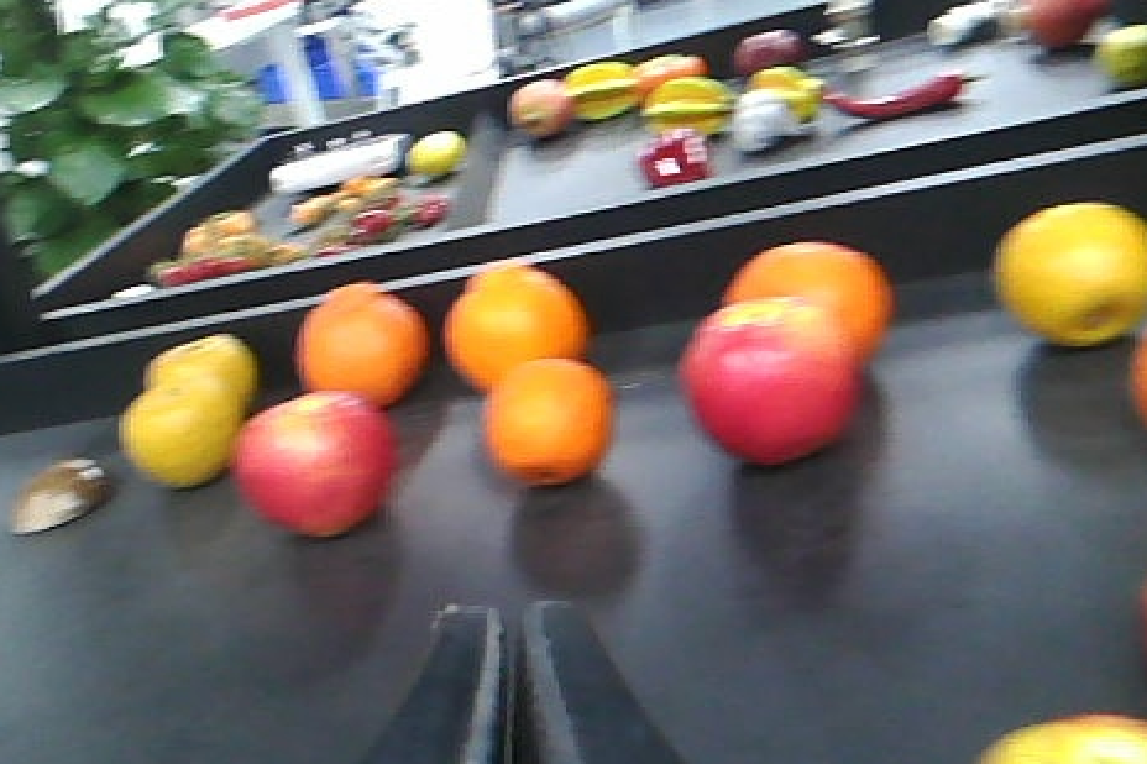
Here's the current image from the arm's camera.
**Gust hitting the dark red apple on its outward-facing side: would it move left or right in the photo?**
Right.

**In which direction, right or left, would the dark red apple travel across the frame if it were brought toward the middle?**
Right.

